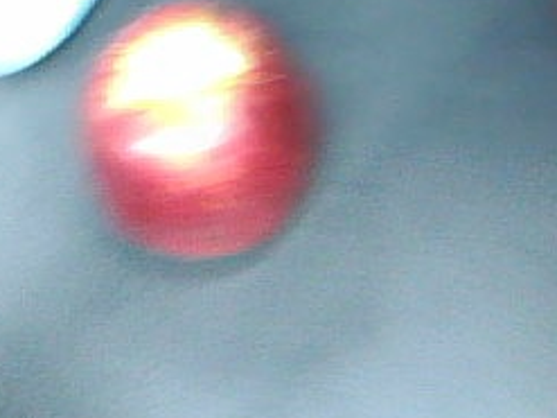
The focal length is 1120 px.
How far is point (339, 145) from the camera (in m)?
0.378
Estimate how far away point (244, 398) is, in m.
0.360
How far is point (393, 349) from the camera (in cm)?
35.8
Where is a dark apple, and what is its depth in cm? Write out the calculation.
Location: (199, 123)
Endpoints: (84, 129), (314, 129)
Apparent size = 314 - 84 = 230 px
Physical size ≈ 6.6 cm
Depth = focal length * physical size / apparent size = 1120 * 6.6 / 230 = 32.1 cm
